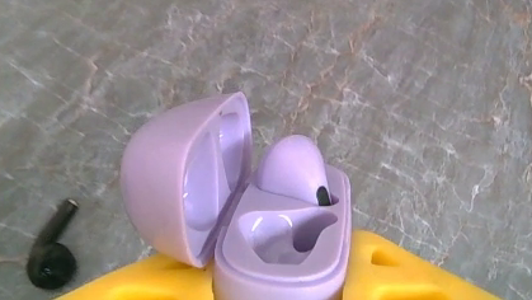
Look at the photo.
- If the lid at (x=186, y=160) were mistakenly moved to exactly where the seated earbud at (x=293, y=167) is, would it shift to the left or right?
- Right.
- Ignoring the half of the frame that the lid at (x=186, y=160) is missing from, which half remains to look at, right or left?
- Left.
